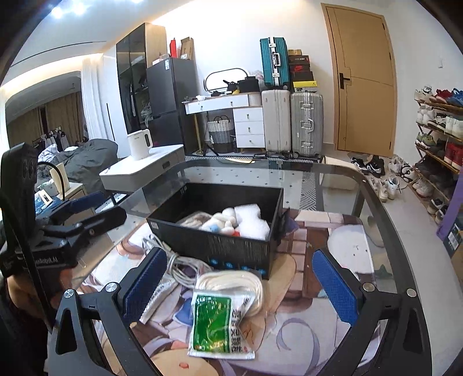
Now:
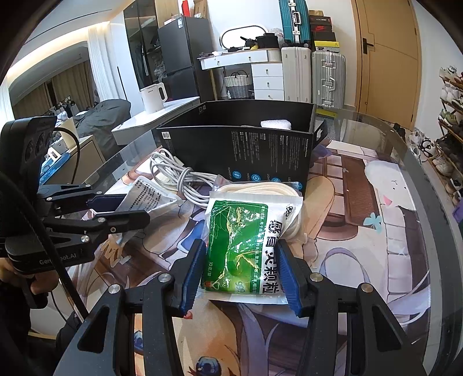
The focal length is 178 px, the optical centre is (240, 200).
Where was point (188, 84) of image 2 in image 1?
[173, 129]
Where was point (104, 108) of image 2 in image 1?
[93, 148]
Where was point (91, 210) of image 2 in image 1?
[92, 275]
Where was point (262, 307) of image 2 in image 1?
[233, 360]
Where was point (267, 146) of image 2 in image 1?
[236, 247]
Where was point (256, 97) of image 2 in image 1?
[237, 144]
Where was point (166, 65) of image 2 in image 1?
[152, 107]
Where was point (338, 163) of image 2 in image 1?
[303, 237]
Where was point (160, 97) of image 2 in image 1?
[145, 144]
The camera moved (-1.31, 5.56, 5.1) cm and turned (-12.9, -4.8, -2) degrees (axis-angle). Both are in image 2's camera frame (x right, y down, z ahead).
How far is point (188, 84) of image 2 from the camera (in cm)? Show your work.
In image 1: (173, 129)
Lens distortion: too large to triangulate
Depth by eye: about 188.7 cm
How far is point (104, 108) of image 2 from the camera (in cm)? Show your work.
In image 1: (93, 148)
Lens distortion: too large to triangulate
Depth by eye: about 136.0 cm
